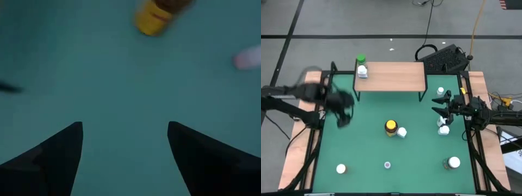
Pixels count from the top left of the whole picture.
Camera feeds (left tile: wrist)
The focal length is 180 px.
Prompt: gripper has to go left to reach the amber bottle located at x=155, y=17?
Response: No.

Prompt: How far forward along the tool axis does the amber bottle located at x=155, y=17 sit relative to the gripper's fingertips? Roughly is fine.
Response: Approximately 21 centimeters.

